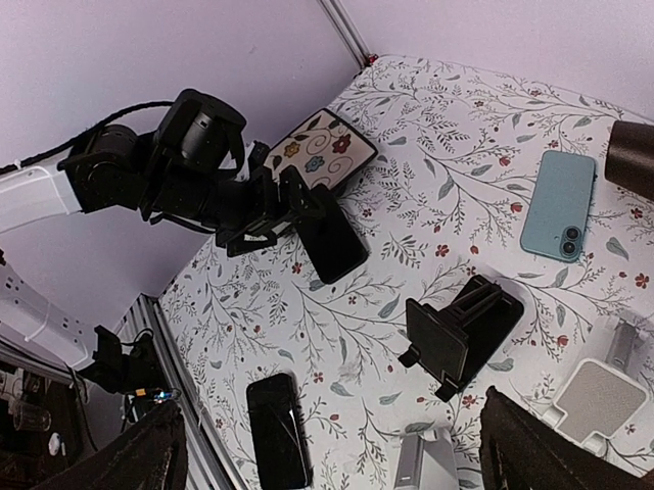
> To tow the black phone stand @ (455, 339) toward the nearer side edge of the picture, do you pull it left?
No
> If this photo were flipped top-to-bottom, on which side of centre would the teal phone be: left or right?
Right
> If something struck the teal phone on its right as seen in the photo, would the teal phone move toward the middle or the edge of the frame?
The middle
